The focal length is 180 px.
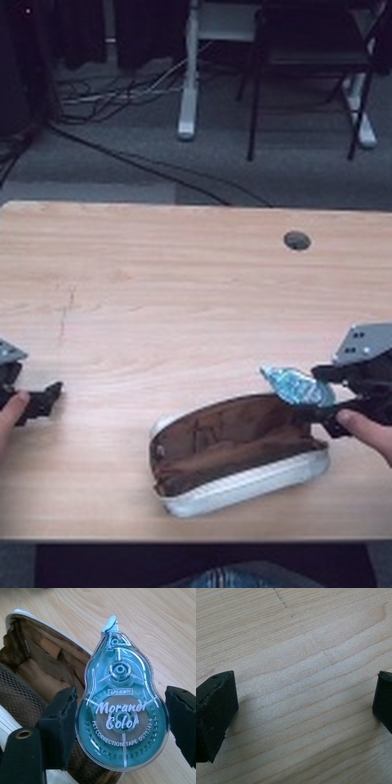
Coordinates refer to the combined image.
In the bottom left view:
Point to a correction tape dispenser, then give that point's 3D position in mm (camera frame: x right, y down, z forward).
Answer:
(121, 710), at (11, 12, 83)

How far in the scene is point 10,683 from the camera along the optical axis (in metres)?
0.205

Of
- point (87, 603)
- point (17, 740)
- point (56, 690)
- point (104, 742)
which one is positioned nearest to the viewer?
point (17, 740)

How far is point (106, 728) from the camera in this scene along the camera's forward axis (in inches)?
3.27

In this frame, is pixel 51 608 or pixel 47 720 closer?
pixel 47 720

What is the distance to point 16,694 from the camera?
20.1 centimetres

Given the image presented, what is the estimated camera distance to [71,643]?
175 mm

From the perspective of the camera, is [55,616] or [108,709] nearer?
[108,709]

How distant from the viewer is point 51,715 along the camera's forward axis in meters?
0.071

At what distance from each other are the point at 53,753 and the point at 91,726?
0.022m

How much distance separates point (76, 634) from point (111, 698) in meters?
0.249

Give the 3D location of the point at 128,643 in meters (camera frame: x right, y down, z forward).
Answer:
(0.016, -0.022, 0.093)

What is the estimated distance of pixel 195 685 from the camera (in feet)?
0.863

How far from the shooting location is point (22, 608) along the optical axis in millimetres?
340

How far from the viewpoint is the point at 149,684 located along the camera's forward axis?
0.287 ft

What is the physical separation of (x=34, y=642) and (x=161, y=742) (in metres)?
0.200

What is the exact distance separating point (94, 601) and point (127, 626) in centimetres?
8.7

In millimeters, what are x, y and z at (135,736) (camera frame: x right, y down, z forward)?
(18, 23, 82)
